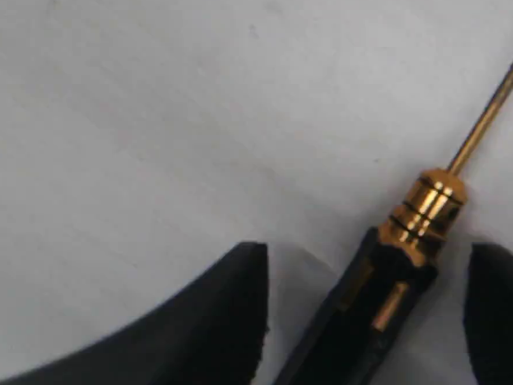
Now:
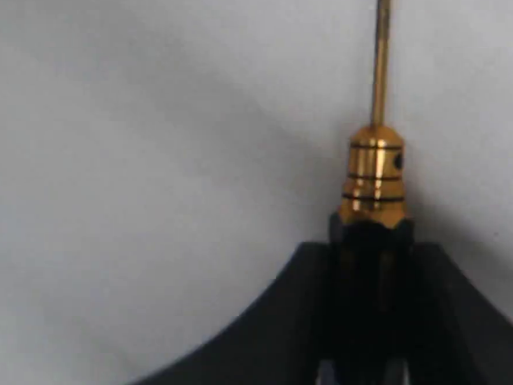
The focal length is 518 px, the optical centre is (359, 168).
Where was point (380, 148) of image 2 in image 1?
moved
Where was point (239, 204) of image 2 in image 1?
out of view
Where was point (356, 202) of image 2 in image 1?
moved
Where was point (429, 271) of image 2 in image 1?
on the gripper
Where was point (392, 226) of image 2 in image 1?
moved
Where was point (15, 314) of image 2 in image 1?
out of view
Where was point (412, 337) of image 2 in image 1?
on the gripper
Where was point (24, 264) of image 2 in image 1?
out of view
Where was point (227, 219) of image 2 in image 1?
out of view
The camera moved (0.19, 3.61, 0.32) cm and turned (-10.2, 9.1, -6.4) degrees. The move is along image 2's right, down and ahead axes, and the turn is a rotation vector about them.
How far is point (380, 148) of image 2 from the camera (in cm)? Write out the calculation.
Same point in image 1: it moved, so can't triangulate
Depth ≈ 11.4 cm
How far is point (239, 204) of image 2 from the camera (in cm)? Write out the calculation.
Same point in image 1: out of view, so can't triangulate
Depth ≈ 13.1 cm
